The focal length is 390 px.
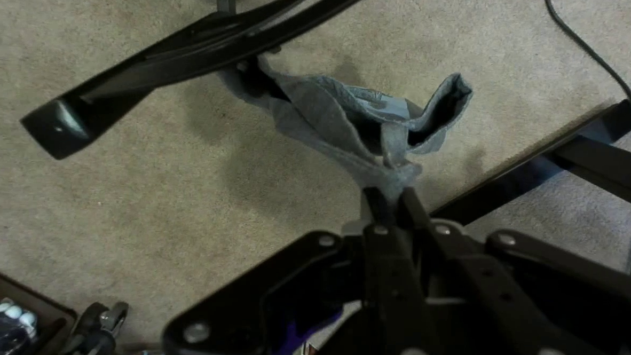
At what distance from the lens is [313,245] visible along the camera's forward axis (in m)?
0.12

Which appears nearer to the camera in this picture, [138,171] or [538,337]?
[538,337]

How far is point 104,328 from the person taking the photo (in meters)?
1.25

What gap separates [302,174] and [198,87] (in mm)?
369

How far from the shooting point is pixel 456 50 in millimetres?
1000

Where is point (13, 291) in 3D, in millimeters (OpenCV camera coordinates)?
(-964, 365, 1263)

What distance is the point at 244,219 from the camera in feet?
3.85

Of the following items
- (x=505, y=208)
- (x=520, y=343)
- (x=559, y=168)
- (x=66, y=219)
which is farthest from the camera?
(x=66, y=219)

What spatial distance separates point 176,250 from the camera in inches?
47.96

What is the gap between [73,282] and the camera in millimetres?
1273

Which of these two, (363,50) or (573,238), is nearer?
(363,50)

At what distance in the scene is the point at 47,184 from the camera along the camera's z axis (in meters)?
1.17

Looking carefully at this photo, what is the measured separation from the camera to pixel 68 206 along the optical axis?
1.19m

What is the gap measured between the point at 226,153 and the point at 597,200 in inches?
41.86

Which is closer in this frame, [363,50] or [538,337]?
[538,337]

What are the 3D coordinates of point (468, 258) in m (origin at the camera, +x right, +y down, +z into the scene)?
(0.041, 0.022, 0.104)

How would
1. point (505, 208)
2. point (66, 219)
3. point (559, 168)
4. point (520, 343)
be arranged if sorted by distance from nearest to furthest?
point (520, 343)
point (559, 168)
point (505, 208)
point (66, 219)

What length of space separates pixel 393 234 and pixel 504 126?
41.63 inches

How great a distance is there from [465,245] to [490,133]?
104.7 cm

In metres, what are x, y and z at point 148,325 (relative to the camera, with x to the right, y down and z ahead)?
(-0.556, 0.495, 1.310)

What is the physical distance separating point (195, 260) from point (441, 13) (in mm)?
995

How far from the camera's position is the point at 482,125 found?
105.5 centimetres

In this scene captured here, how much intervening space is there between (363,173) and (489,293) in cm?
8.6
